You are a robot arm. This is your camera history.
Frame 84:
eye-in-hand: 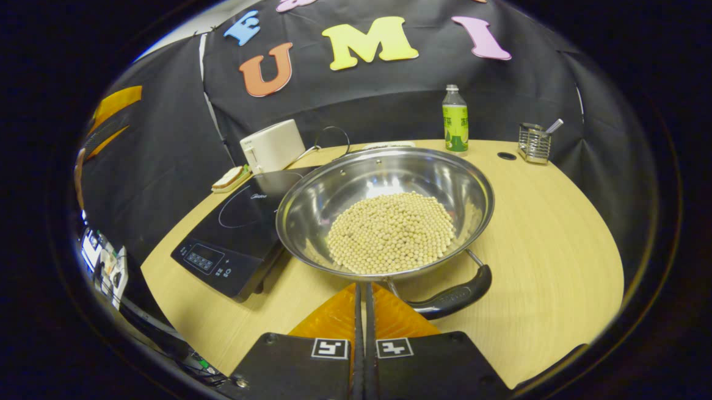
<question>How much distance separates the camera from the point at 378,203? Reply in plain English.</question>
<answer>315 mm, roughly.</answer>
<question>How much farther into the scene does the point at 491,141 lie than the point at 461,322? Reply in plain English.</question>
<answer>Estimated 382 mm.</answer>
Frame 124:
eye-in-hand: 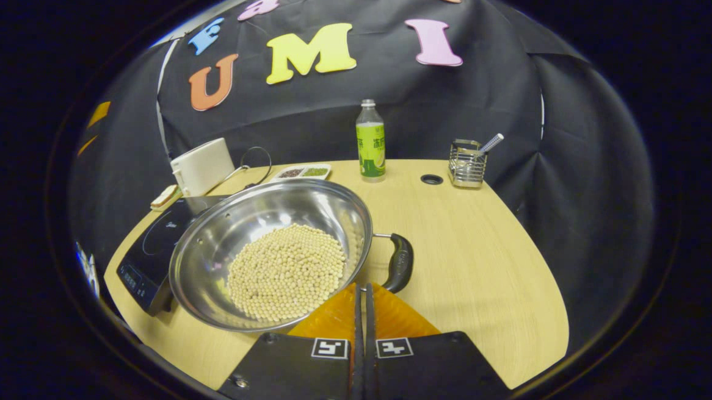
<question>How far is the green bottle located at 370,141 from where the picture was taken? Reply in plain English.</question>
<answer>Somewhere near 408 mm.</answer>
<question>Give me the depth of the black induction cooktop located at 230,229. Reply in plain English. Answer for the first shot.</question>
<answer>About 283 mm from the camera.</answer>
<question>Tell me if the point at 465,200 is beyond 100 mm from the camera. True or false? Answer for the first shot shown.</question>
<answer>True.</answer>
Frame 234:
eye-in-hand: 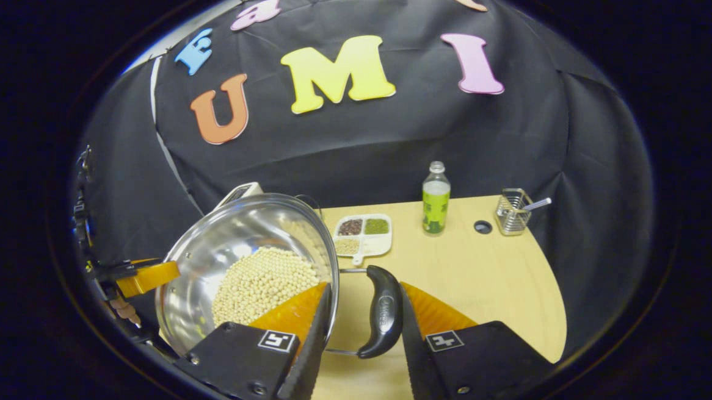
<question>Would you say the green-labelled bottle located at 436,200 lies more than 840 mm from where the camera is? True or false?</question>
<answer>False.</answer>
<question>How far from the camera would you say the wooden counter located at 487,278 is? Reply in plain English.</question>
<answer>That's 325 mm.</answer>
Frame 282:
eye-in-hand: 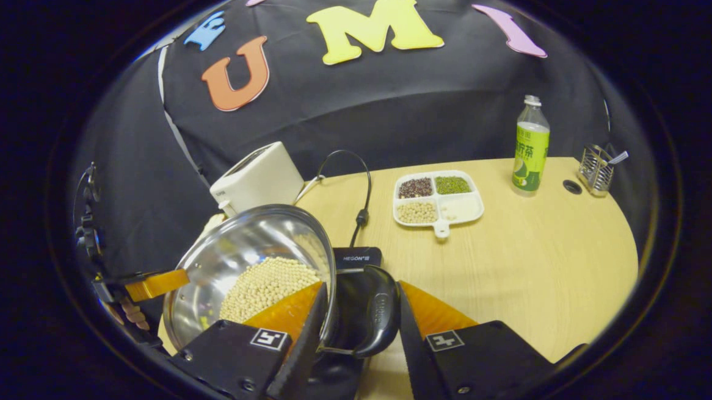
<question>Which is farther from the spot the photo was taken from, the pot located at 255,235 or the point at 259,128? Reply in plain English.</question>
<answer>The point at 259,128 is further.</answer>
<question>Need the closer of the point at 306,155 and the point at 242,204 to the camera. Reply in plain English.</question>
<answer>Should be the point at 242,204.</answer>
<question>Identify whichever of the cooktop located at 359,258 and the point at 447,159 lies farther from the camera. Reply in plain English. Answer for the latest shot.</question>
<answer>The point at 447,159 is farther.</answer>
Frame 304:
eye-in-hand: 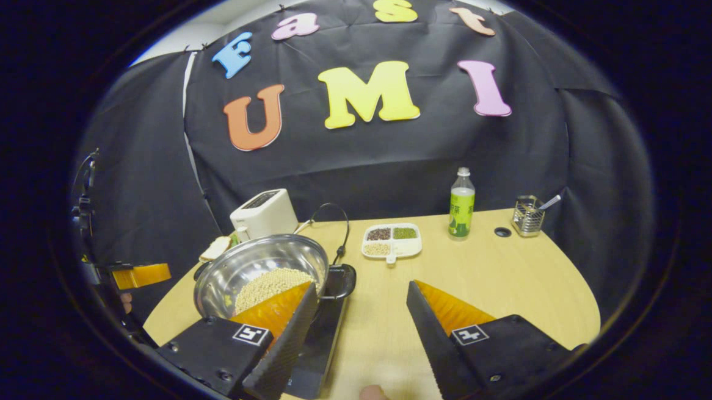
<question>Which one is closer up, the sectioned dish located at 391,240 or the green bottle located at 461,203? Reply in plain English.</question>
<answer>It looks like the green bottle is nearer.</answer>
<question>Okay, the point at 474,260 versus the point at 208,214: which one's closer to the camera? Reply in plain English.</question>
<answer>The point at 474,260 sits closer.</answer>
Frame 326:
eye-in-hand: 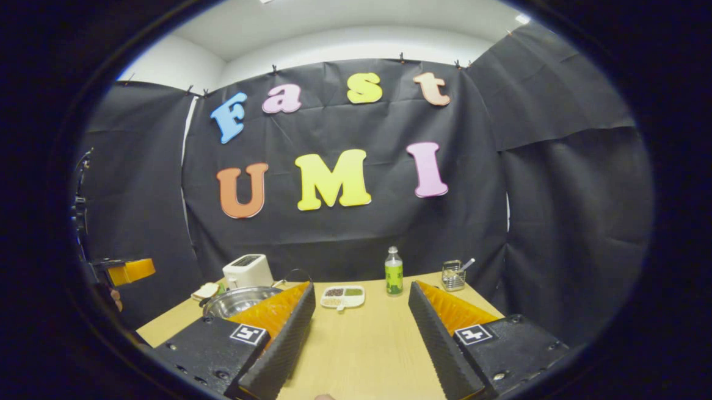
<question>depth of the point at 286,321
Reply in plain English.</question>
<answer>I'd estimate 83 mm.</answer>
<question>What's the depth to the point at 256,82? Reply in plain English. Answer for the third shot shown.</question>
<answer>Roughly 514 mm.</answer>
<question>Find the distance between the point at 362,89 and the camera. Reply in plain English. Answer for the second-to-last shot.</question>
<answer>It's 636 mm away.</answer>
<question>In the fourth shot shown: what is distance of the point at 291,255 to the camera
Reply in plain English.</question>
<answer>I'd say 233 mm.</answer>
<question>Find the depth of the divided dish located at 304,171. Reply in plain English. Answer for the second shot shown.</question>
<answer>537 mm, roughly.</answer>
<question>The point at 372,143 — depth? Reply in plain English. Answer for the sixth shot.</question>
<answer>Approximately 945 mm.</answer>
